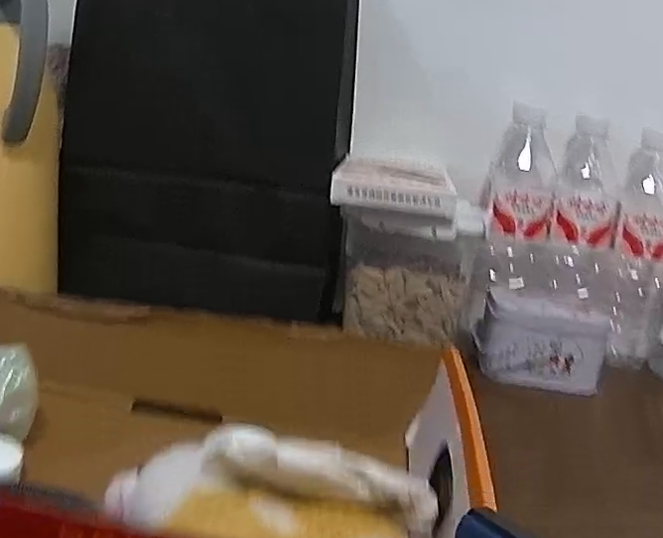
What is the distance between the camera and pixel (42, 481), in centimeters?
36cm
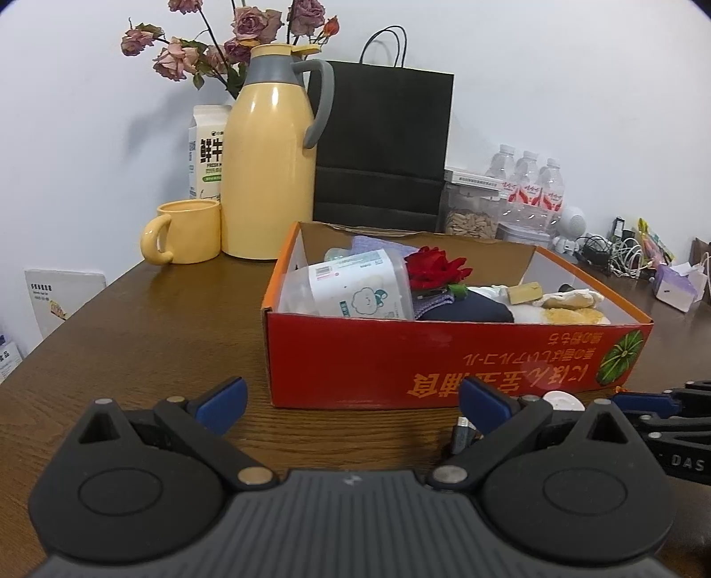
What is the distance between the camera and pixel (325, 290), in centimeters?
22cm
